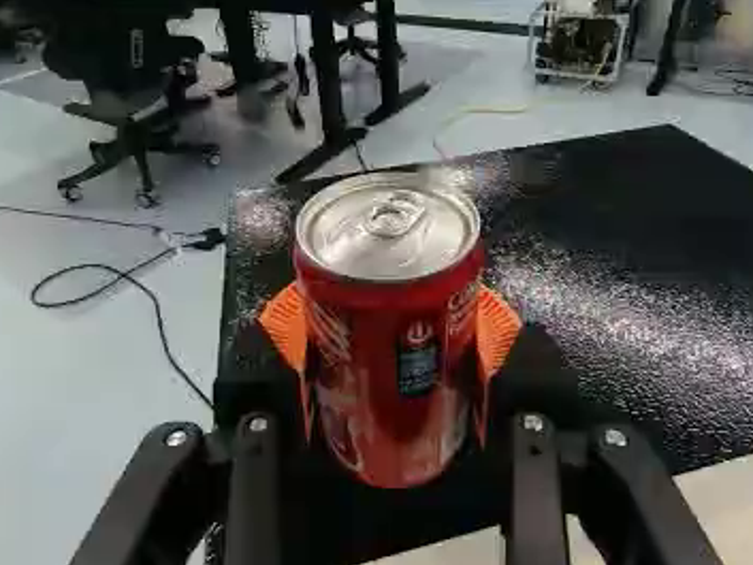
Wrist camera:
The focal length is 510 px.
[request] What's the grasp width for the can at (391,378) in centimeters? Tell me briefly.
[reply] 5.1 cm
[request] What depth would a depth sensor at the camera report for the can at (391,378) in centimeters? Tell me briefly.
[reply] Depth: 15.2 cm.
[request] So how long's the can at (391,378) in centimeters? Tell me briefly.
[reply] Approximately 11.4 cm.
